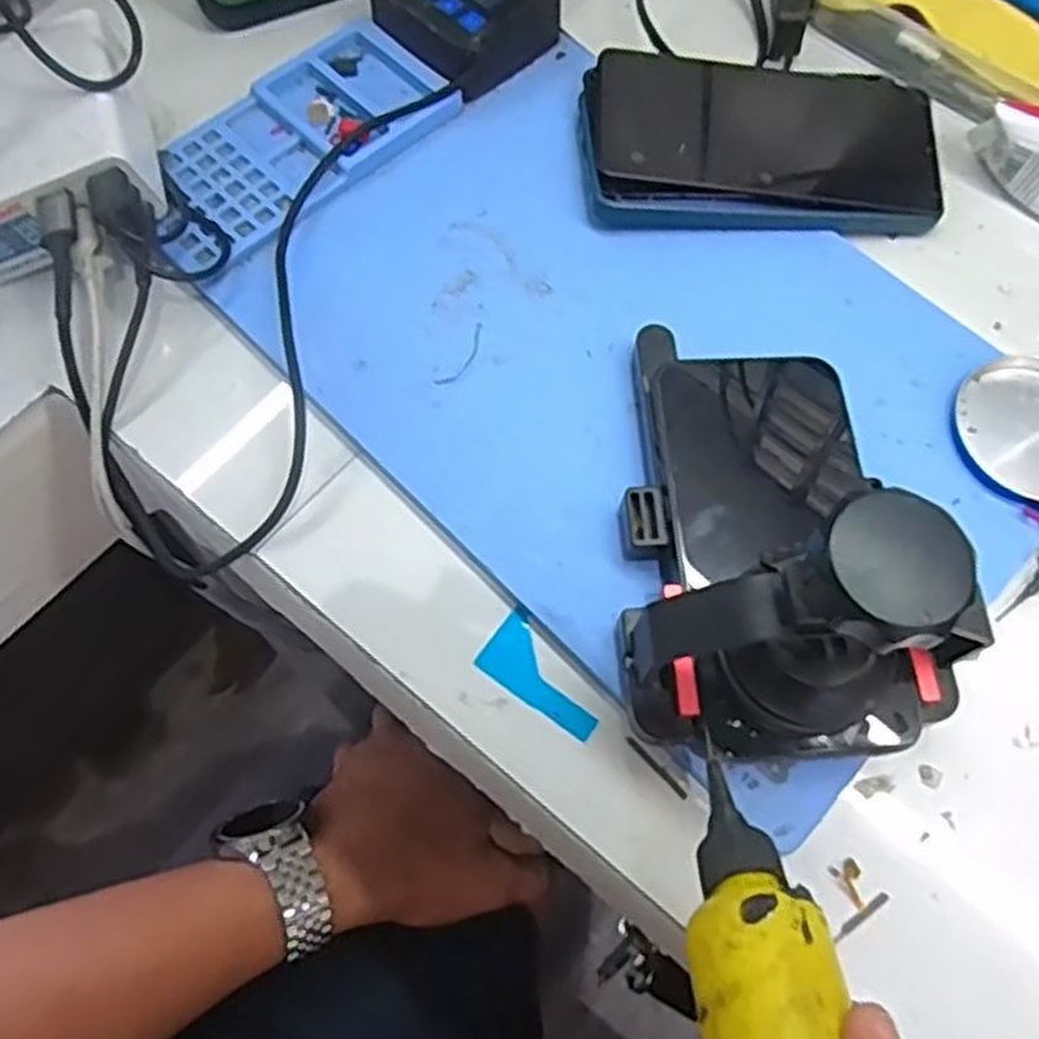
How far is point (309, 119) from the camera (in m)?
0.395
